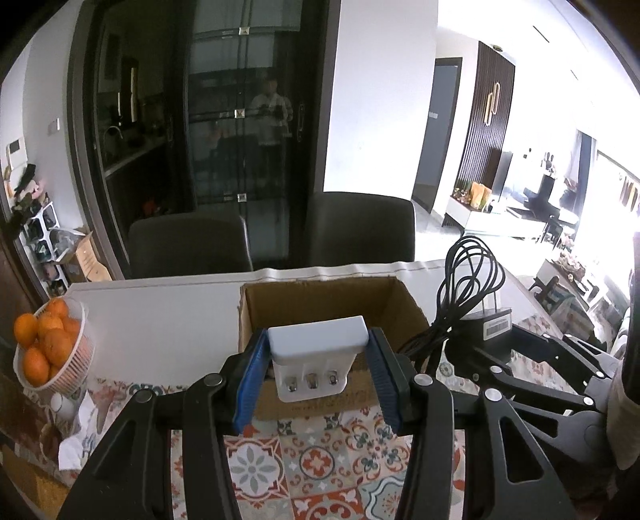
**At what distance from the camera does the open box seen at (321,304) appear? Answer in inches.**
14.7 inches.

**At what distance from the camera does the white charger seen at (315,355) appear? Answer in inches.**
4.5 inches.

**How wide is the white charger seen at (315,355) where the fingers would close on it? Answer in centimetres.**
4.3 centimetres.

